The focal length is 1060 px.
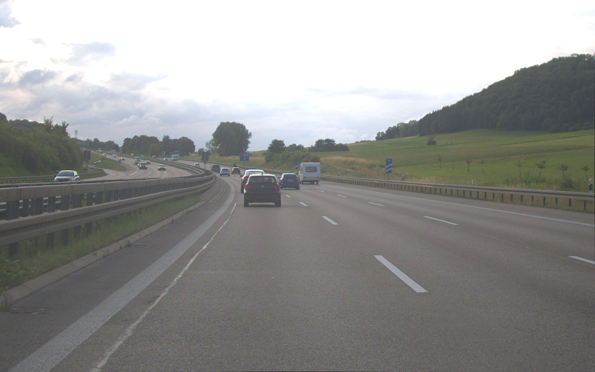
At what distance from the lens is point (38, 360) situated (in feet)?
27.9

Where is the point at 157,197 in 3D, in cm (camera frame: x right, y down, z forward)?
(-388, 41, 2978)

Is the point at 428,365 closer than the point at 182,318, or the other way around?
the point at 428,365

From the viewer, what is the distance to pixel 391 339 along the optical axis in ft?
31.5

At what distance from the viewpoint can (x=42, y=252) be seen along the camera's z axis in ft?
54.8

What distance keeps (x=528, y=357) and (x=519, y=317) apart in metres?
2.48

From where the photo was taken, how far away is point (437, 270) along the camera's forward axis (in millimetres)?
16559

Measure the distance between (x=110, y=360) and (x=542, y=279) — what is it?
333 inches

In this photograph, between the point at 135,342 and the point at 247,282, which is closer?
the point at 135,342

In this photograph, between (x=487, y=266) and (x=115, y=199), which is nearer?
(x=487, y=266)

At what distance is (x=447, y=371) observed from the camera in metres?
8.12

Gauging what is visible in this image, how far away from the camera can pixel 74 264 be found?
52.3 feet

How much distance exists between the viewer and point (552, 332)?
396 inches

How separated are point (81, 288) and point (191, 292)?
1.49m

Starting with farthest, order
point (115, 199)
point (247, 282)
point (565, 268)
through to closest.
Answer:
1. point (115, 199)
2. point (565, 268)
3. point (247, 282)

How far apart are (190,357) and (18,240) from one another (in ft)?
19.6

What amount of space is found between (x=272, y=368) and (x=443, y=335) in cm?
227

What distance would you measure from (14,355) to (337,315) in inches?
148

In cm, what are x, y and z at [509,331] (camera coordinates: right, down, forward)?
(205, 142, 1014)

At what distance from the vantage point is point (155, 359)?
856 centimetres

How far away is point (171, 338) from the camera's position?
956 centimetres

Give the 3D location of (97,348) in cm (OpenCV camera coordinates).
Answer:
(-170, 142, 913)

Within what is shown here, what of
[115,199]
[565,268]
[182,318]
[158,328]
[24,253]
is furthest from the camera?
[115,199]
